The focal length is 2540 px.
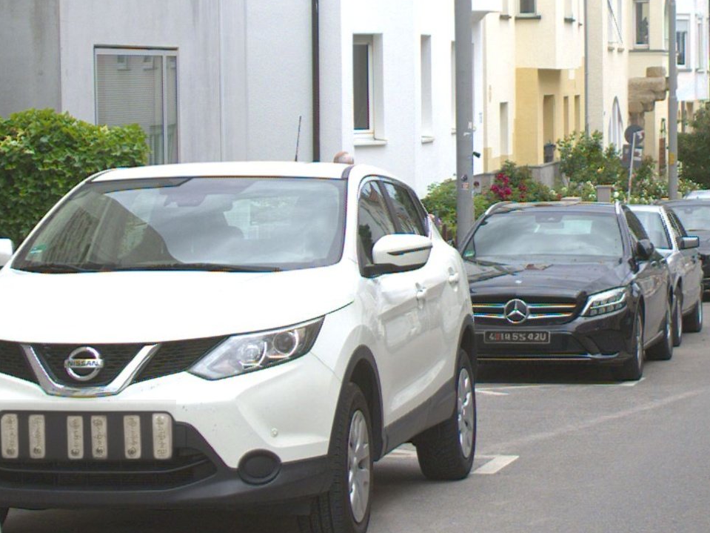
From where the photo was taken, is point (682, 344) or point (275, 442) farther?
point (682, 344)

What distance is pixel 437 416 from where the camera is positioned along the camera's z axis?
11.3 meters

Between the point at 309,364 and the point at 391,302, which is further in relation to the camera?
the point at 391,302

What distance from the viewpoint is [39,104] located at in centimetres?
2251

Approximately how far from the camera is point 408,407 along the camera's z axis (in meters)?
10.7

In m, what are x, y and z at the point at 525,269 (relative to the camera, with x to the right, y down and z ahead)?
(1.36, 0.02, 20.32)

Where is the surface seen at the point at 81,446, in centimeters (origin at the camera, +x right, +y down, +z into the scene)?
(-104, 68, 964)

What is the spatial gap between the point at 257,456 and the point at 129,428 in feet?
1.60

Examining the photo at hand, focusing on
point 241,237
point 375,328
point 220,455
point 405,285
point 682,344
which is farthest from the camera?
point 682,344

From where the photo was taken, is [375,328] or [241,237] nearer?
[375,328]

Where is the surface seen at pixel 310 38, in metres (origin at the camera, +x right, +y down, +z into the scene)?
(-0.64, -3.23, 36.24)

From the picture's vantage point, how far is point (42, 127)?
1955 cm

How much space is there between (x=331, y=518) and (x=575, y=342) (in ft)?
33.3

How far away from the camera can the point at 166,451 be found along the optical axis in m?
9.50

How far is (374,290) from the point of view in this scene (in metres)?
10.7

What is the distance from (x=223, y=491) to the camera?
9.55m

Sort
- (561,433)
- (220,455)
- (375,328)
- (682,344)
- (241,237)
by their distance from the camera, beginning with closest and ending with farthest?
(220,455)
(375,328)
(241,237)
(561,433)
(682,344)

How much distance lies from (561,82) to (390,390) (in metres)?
46.8

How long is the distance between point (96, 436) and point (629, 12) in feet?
201

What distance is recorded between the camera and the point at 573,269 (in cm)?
2095

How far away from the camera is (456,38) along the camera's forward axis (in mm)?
39303

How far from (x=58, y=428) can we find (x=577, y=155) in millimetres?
49317

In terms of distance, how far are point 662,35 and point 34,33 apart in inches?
2080
